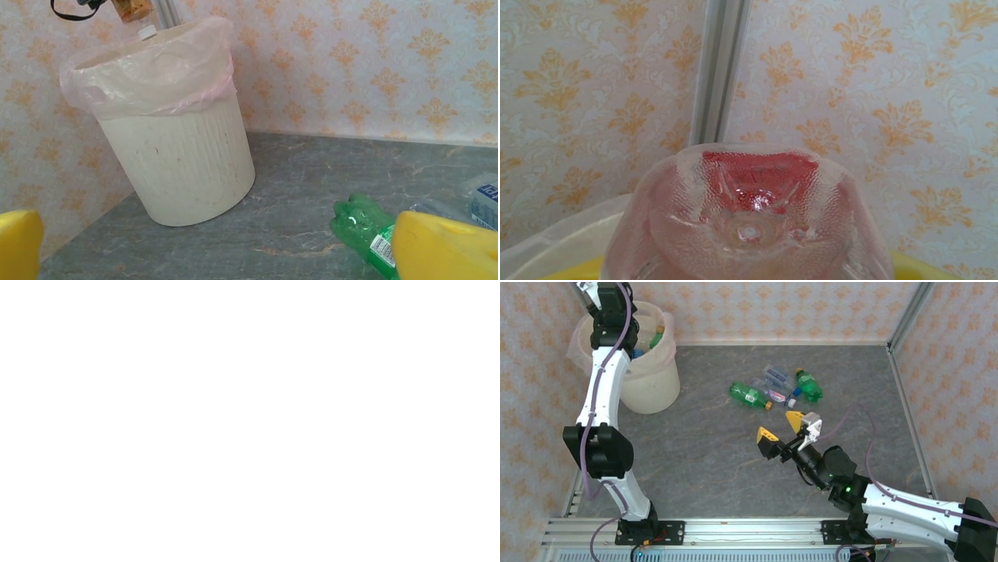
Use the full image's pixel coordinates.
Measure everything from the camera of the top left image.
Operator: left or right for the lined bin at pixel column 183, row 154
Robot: left
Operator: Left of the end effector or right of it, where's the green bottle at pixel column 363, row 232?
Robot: right
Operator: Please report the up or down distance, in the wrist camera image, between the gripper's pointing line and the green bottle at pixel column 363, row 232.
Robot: 22.9cm down
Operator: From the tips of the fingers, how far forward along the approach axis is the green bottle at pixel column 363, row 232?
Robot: 21.0cm
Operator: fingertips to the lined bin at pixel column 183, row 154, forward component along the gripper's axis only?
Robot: 36.9cm
